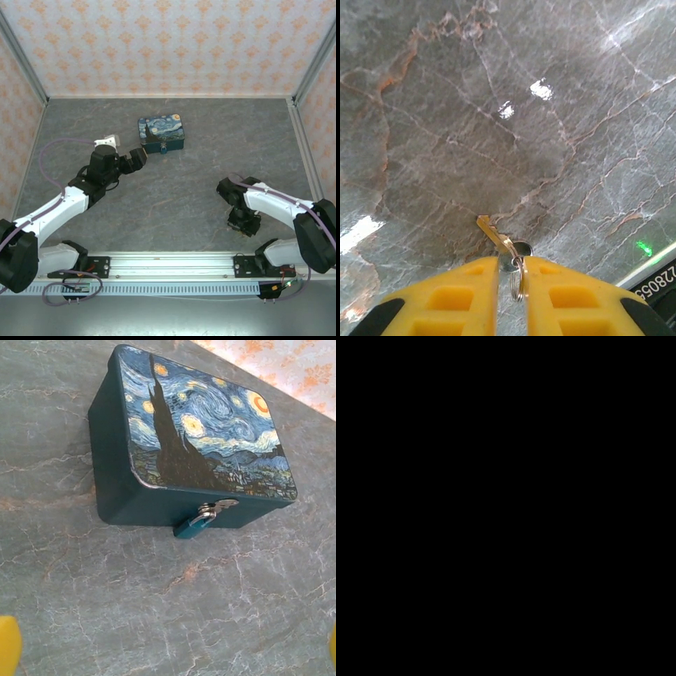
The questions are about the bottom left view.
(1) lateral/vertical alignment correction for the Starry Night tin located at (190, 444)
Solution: right by 1.2 cm, up by 1.7 cm
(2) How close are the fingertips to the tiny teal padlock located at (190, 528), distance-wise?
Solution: 18.9 cm
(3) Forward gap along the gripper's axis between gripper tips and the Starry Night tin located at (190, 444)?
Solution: 17.3 cm
